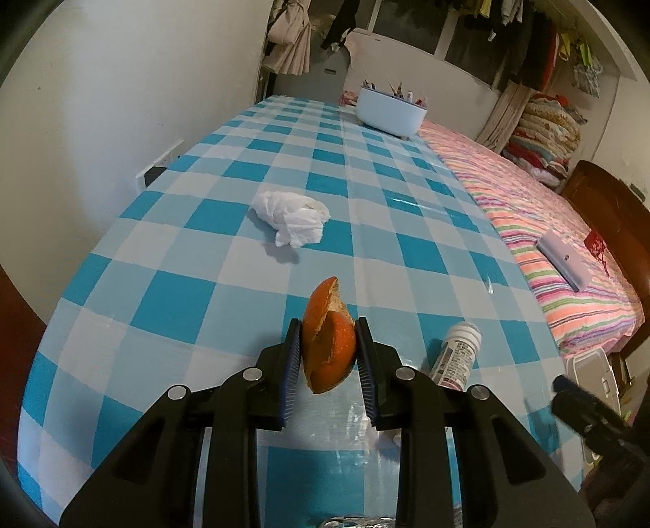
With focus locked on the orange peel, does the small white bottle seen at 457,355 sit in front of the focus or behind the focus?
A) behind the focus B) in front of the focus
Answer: A
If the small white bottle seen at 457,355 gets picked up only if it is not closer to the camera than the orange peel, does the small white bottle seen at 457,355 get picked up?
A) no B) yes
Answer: B
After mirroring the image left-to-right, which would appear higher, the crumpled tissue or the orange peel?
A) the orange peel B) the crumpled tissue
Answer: B
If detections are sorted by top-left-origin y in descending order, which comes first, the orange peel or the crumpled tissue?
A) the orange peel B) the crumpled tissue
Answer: A
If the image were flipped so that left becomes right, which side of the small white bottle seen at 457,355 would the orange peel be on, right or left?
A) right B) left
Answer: A
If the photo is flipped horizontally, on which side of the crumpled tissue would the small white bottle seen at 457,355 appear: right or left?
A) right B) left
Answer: B
